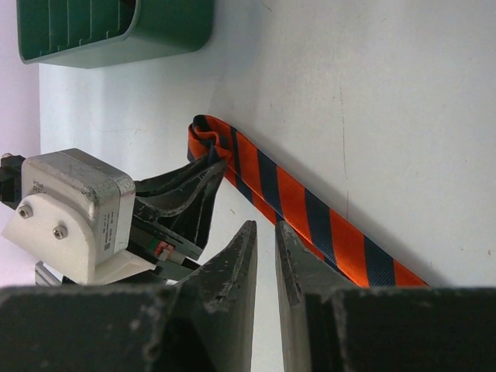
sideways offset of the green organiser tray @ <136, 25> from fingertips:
left: 10.1cm
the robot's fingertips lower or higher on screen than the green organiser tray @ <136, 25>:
lower
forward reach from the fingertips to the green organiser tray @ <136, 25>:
18.3cm
